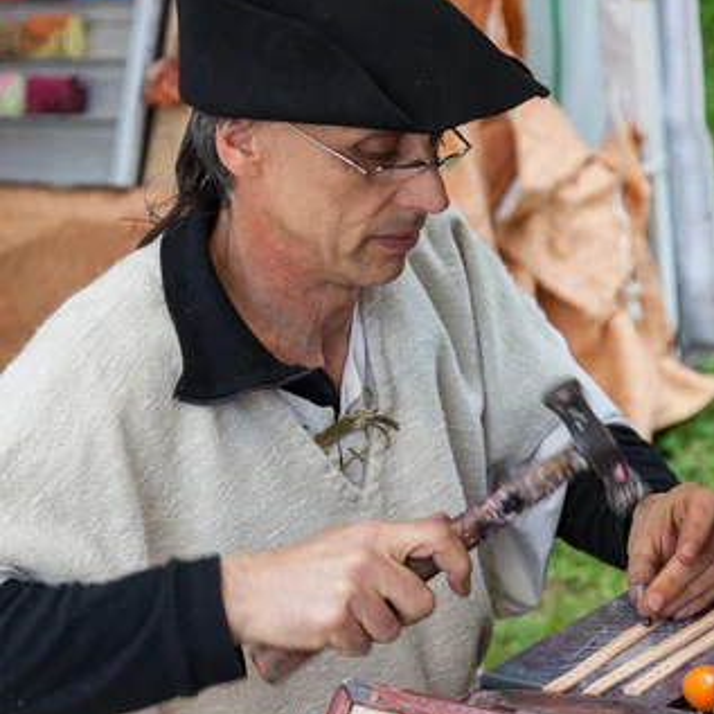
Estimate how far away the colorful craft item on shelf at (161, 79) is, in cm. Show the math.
Opposite edges: (163, 57), (163, 108)
Physical span ≈ 11.8 cm
Apparent span = 108 − 57 = 51 px
Focal length ≈ 1940 px
Depth = focal length × physical span ÷ apparent span = 1940 × 11.8 ÷ 51 = 448.9 cm
